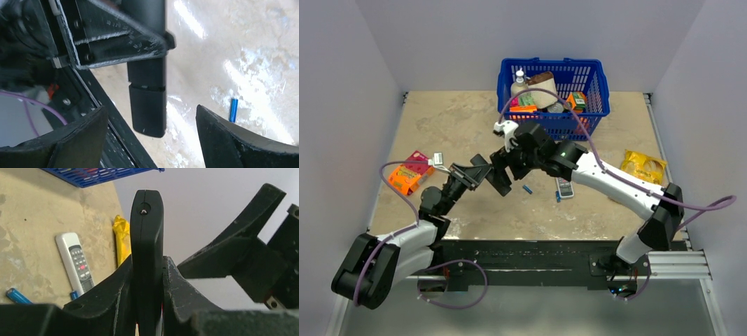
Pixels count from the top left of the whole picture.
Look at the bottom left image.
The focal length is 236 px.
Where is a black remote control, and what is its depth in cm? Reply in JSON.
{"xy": [146, 245], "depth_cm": 8.8}
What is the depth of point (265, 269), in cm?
21.8
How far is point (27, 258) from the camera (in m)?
0.326
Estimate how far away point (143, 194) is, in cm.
10.4
